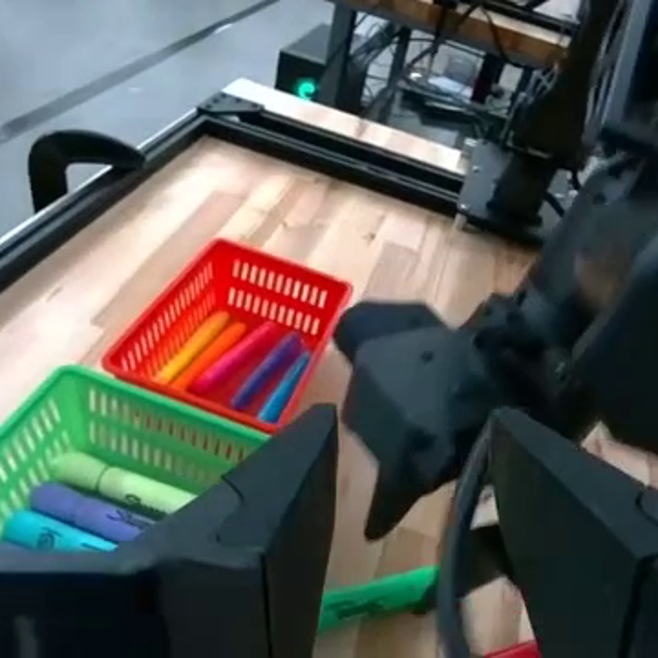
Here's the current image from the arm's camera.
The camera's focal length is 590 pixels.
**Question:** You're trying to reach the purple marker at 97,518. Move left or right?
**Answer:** left

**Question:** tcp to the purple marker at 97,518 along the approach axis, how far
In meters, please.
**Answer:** ~0.159 metres

